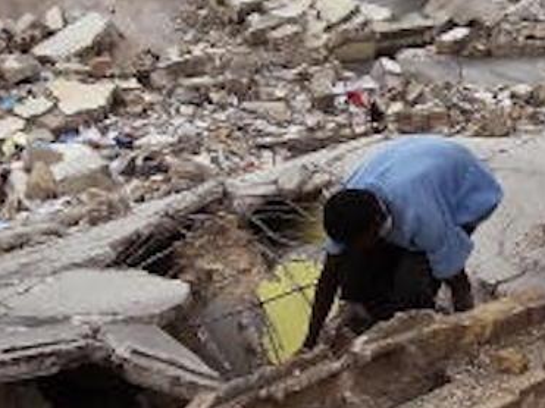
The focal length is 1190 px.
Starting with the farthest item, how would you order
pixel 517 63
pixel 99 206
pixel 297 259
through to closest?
pixel 517 63 > pixel 99 206 > pixel 297 259

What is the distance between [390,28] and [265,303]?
502cm

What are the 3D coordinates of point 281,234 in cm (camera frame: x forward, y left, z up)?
(625, -5, -15)

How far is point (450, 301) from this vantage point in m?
5.09

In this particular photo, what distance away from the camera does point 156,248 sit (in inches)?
240

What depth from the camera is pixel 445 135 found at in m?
7.67

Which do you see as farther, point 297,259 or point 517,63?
point 517,63

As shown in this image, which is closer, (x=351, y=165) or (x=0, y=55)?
(x=351, y=165)

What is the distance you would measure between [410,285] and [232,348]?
1202 millimetres

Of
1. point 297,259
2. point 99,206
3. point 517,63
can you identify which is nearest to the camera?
point 297,259

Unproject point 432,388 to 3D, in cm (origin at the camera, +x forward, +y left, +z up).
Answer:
(336, -45, -52)

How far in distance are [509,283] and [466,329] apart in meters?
2.20

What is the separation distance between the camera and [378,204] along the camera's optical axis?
14.2 ft

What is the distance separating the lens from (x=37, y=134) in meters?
8.53

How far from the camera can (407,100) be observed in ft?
28.2

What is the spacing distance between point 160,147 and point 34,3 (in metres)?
3.96

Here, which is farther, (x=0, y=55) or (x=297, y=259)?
(x=0, y=55)

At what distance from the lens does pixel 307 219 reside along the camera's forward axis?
20.7ft

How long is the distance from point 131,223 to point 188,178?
1.22m

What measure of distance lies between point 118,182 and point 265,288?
220 centimetres

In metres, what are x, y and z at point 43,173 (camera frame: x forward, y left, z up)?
(7.64, 1.36, 0.19)

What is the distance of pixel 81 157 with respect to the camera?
25.4ft

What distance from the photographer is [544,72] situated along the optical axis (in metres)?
9.37
